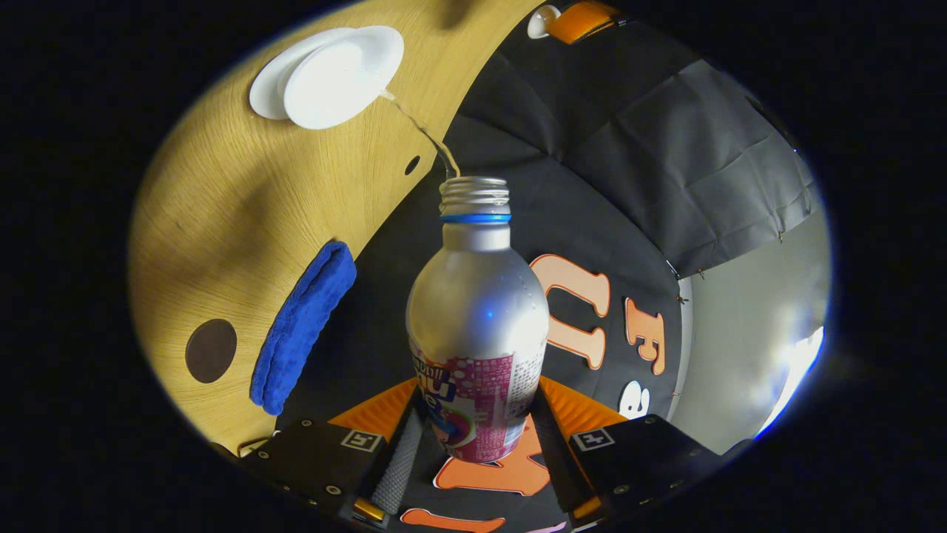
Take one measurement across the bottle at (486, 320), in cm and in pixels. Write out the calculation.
True size ≈ 5.8 cm
Edge pixels: (406, 310), (548, 329)
Size in the image = √((548 − 406)² + (329 − 310)²) = 143 px
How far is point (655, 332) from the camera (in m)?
0.731
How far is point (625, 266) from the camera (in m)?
0.748
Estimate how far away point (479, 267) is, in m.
0.087
